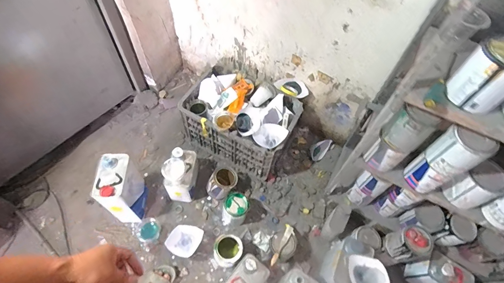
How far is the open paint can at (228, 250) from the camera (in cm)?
115.1
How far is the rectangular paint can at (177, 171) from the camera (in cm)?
124.0
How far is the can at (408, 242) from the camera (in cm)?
107.1
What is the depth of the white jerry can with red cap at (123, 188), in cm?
114.0
